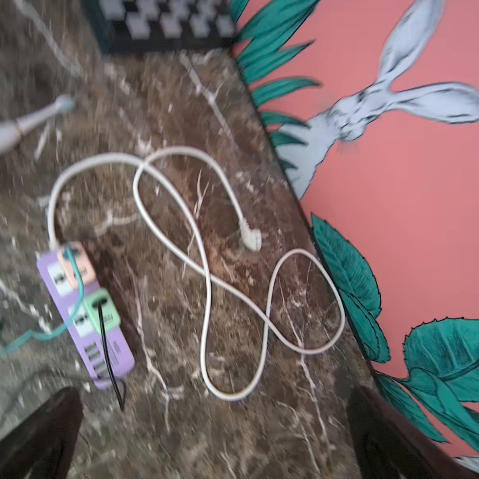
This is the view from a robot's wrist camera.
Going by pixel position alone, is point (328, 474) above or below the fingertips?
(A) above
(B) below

B

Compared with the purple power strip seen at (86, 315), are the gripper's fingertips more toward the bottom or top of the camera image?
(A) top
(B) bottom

B

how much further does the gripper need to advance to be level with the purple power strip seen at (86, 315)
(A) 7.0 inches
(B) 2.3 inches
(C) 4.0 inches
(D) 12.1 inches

A

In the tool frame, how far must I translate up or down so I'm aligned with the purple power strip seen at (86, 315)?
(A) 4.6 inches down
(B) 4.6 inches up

A

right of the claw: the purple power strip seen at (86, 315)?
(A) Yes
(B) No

B

